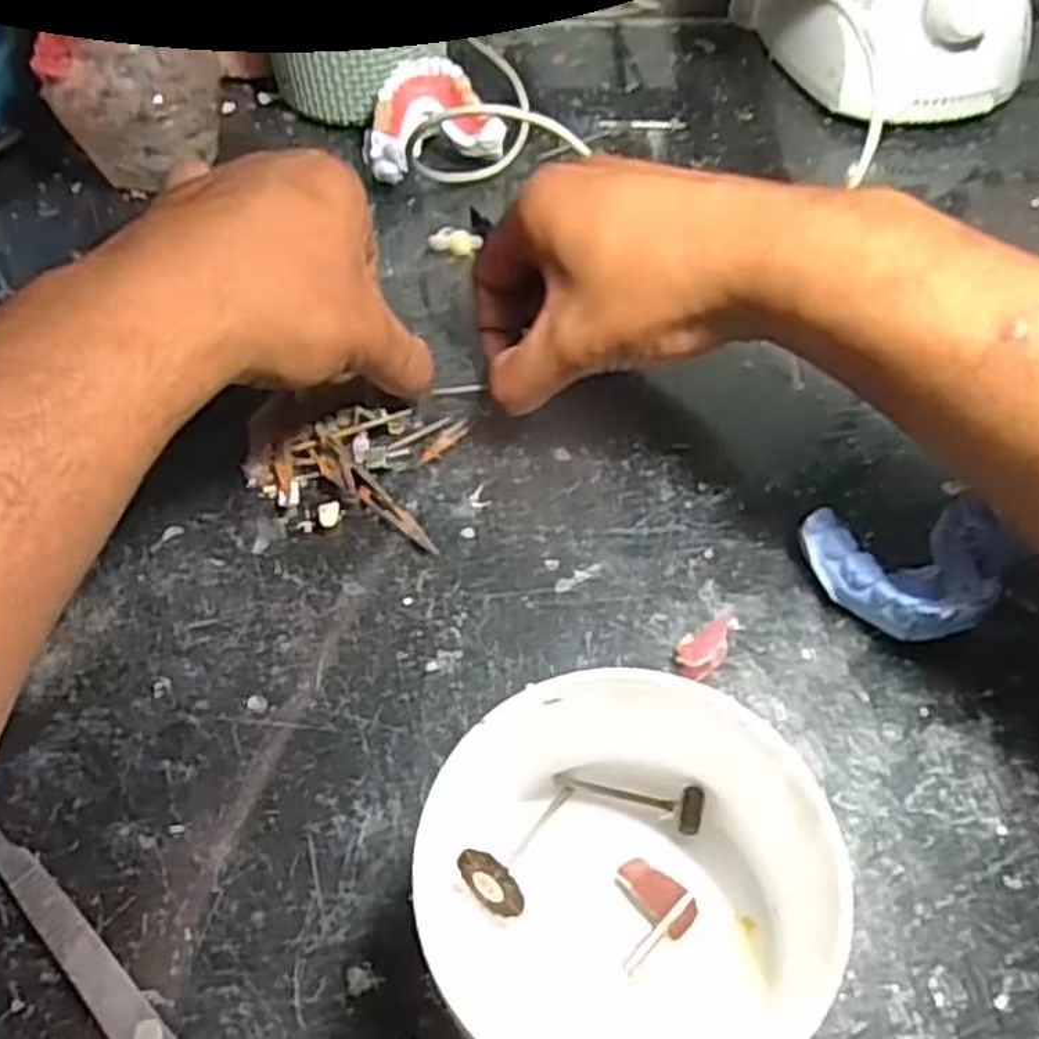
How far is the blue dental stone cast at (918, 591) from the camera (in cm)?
30.3
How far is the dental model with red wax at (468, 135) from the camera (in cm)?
45.1
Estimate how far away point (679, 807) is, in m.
0.26
